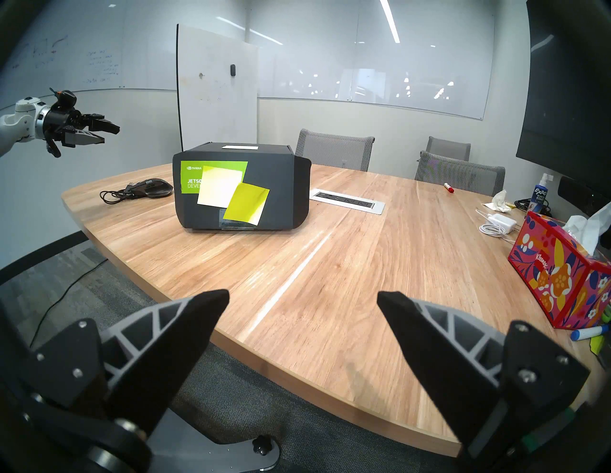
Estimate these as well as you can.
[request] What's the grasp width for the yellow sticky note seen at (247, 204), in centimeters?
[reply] 6.5 centimeters
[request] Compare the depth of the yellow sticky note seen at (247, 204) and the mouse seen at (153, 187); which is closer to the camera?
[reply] The yellow sticky note
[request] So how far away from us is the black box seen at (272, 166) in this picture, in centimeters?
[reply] 45.1 centimeters
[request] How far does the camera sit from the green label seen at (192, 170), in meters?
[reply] 0.436 meters
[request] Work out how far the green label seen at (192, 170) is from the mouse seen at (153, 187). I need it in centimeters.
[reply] 29.1 centimeters
